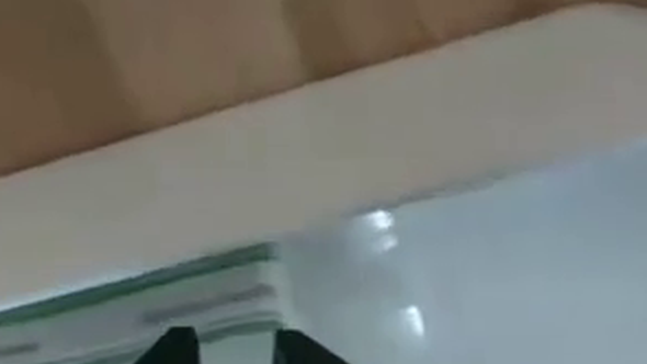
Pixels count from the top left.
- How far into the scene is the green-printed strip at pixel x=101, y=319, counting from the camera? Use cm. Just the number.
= 13.6
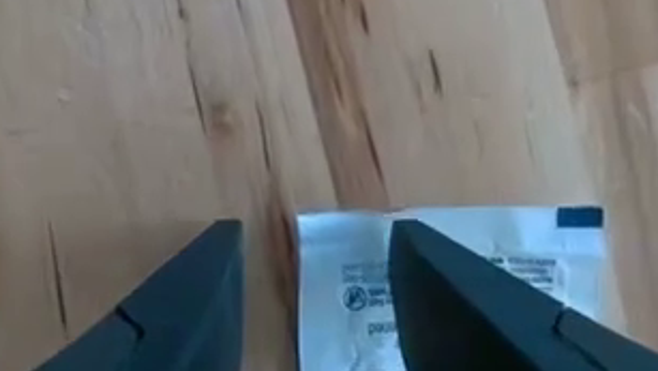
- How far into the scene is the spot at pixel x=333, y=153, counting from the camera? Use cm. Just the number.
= 10.8
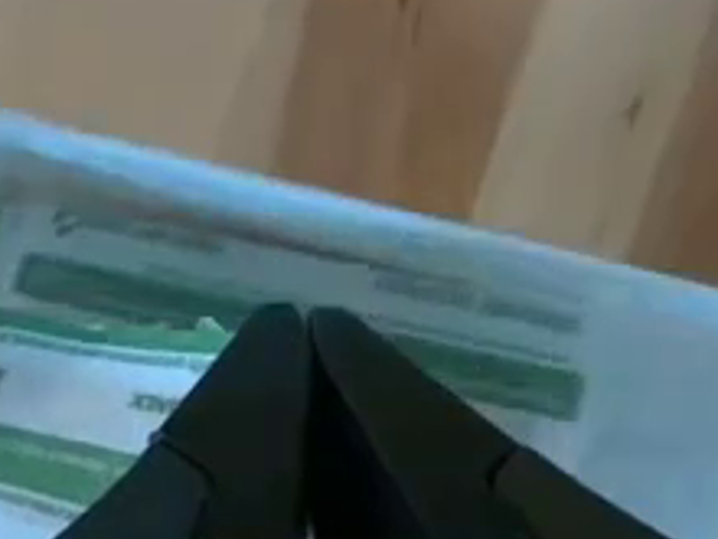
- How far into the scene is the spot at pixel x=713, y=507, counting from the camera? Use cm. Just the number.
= 16.8
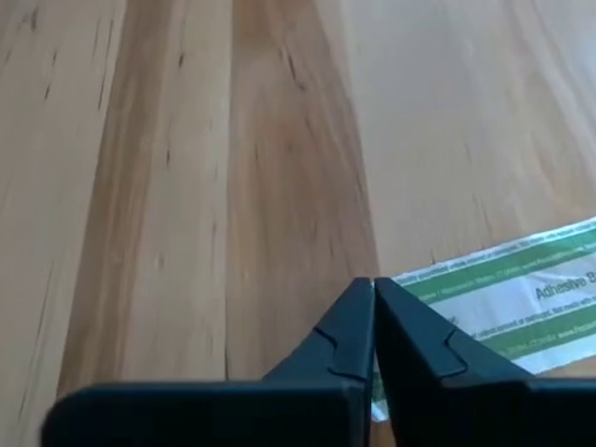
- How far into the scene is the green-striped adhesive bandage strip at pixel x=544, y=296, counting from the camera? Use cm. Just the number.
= 9.9
